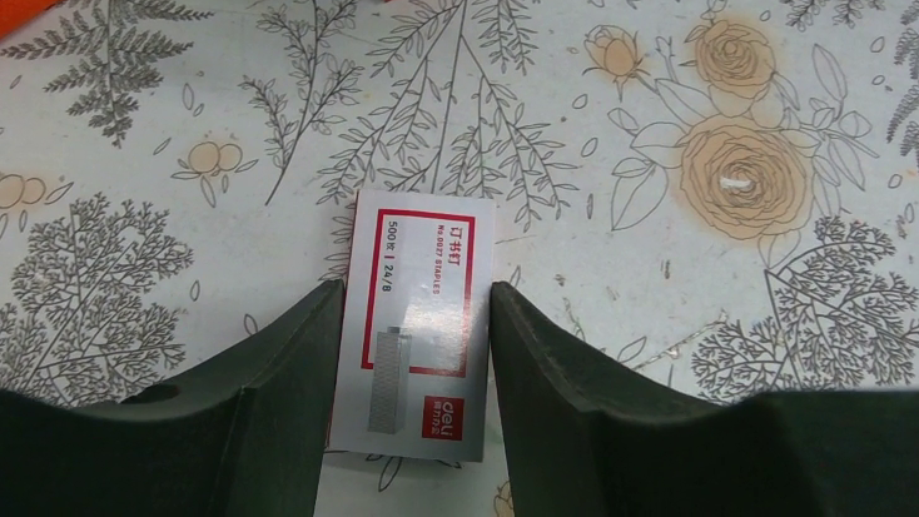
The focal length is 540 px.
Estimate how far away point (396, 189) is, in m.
0.162
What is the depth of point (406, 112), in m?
0.168
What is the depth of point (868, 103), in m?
0.170
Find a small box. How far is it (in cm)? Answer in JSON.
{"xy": [413, 357], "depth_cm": 13.9}
